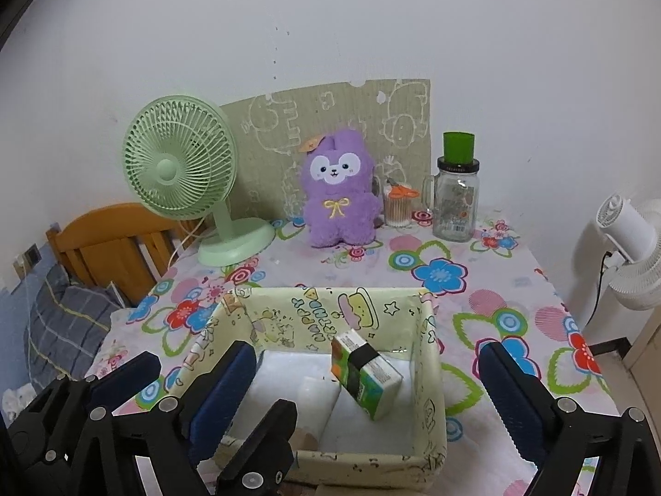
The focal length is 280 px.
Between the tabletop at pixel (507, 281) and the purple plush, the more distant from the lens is the purple plush.
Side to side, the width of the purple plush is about 12.1 centimetres.
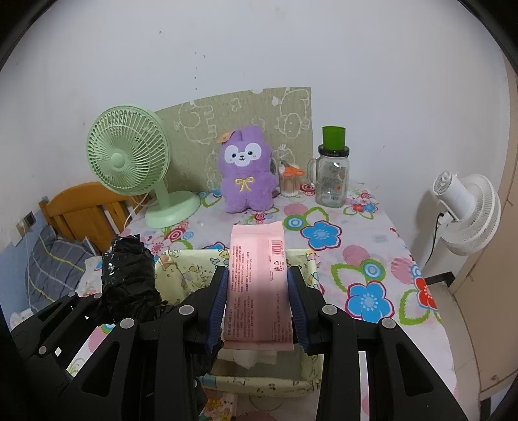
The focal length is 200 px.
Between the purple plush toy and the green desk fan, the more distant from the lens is the purple plush toy.
